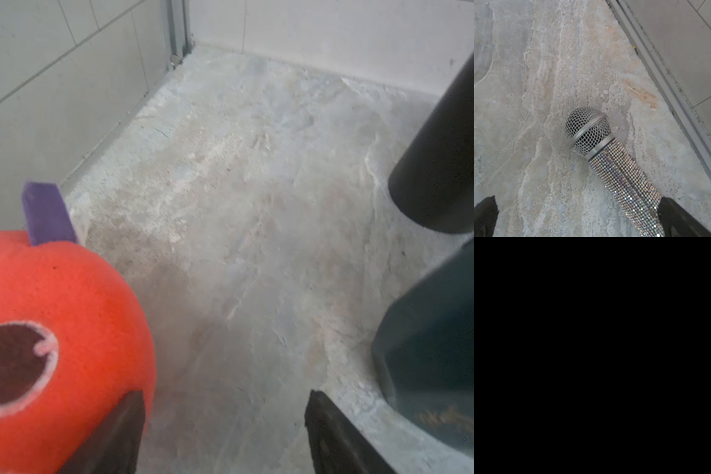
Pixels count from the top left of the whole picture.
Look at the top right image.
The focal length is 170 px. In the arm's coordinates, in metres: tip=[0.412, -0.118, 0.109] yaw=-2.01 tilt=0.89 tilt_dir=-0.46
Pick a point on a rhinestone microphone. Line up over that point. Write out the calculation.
Rhinestone microphone: pixel (614, 166)
Where the gripper would land: (577, 198)
Offset right in the picture ≈ 0.034 m
Offset up in the picture ≈ 0.027 m
Picture right, in the arm's axes = (cos(yaw), sin(yaw)) = (cos(-2.01), sin(-2.01)) = (-0.425, -0.905)
Picture up, in the arm's axes = (-sin(yaw), cos(yaw)) = (0.905, -0.425)
Move = offset right * picture right + offset up * picture up = 0.034 * (-0.425, -0.905) + 0.027 * (0.905, -0.425) = (0.010, -0.042) m
New position = tip + move = (0.412, -0.118) + (0.010, -0.042) = (0.422, -0.160) m
Length of the move = sqrt(0.010^2 + (-0.042)^2) = 0.043 m
Lined up to begin with (within 0.02 m)? 0.043 >= 0.02, so no
